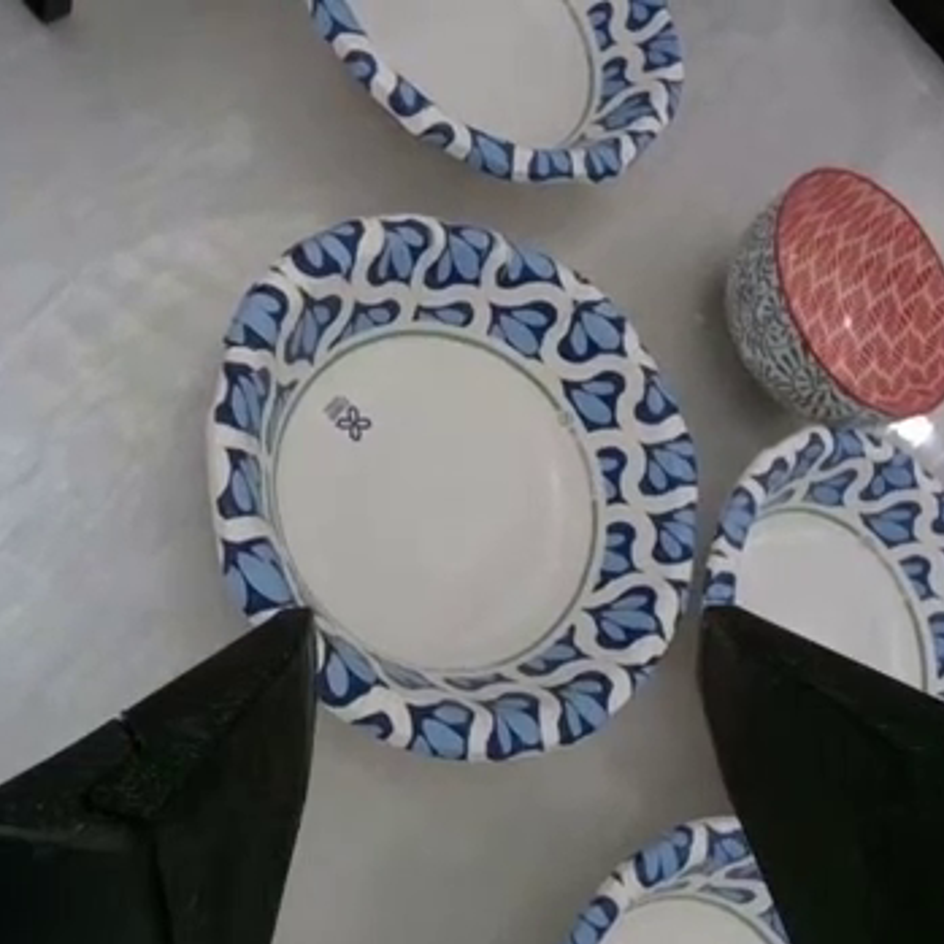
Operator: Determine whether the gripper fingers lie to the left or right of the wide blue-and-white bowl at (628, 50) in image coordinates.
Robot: left
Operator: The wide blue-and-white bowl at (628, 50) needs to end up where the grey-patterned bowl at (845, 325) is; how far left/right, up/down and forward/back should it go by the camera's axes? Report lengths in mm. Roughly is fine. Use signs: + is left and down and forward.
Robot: [-89, 131, -21]
